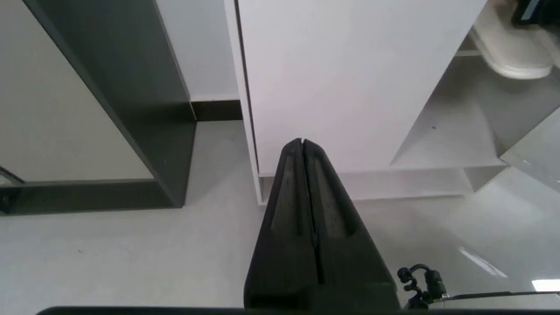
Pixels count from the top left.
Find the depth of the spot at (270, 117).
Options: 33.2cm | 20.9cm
33.2cm
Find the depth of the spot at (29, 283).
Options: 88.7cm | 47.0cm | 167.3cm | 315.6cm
47.0cm
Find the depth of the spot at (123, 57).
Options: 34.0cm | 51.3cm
34.0cm
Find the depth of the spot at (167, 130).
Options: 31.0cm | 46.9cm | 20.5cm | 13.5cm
46.9cm
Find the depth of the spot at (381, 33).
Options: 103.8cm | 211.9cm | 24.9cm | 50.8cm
24.9cm
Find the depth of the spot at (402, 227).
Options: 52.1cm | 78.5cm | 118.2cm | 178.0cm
52.1cm
